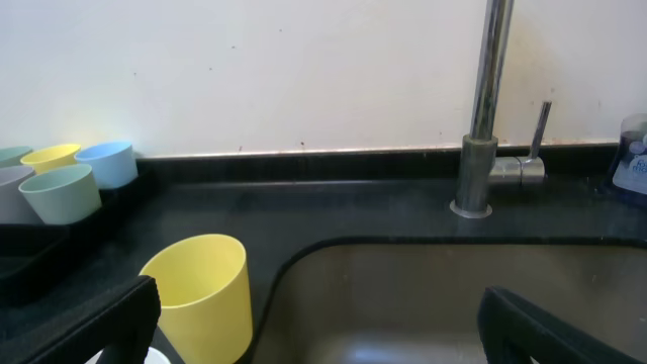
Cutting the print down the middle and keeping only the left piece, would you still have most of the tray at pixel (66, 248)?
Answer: yes
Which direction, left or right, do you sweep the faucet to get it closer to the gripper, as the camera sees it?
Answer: left
